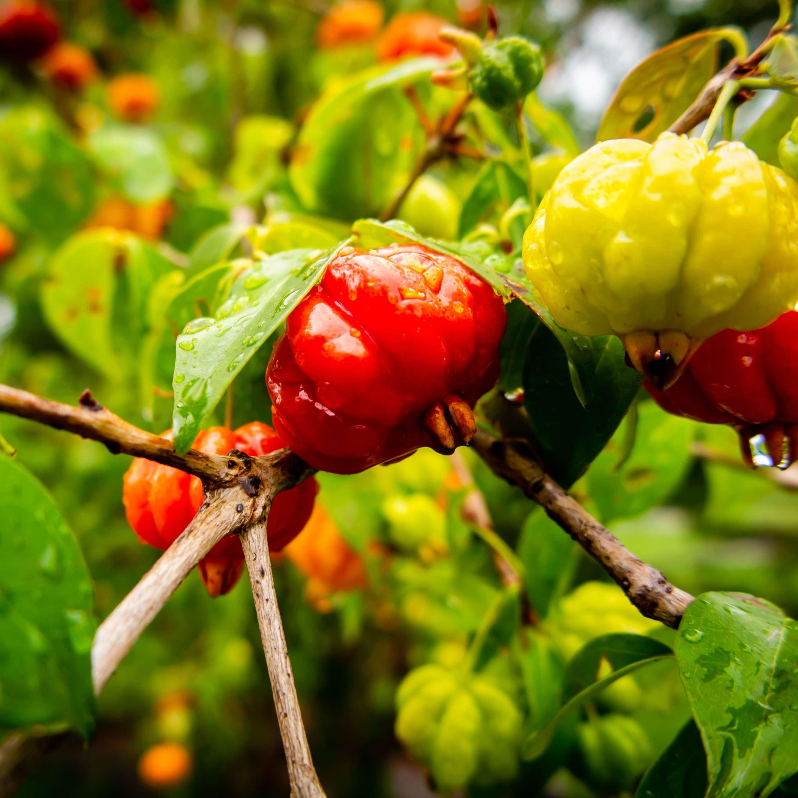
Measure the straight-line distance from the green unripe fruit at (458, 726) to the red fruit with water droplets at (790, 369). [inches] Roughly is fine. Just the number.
3

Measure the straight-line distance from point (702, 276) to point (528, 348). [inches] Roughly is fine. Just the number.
1

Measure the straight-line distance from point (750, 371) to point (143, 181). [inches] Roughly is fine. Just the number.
5

